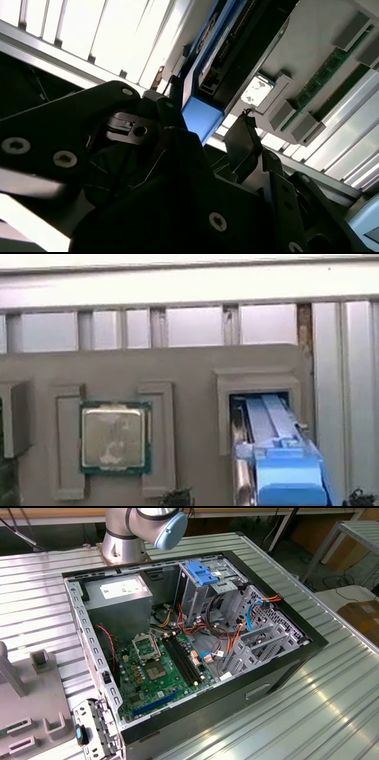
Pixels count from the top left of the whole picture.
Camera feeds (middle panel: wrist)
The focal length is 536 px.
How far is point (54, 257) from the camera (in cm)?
29.2
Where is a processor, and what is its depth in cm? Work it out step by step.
Pixel: (116, 439)
Opposite edges: (80, 437), (150, 437)
Size in the image = 150 - 80 = 70 px
Real size ~ 3.6 cm
Depth = focal length * real size / size in the image = 536 * 3.6 / 70 = 27.6 cm
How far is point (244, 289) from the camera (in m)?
0.29
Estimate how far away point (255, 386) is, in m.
0.25
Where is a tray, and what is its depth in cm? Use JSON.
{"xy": [197, 363], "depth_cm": 28.4}
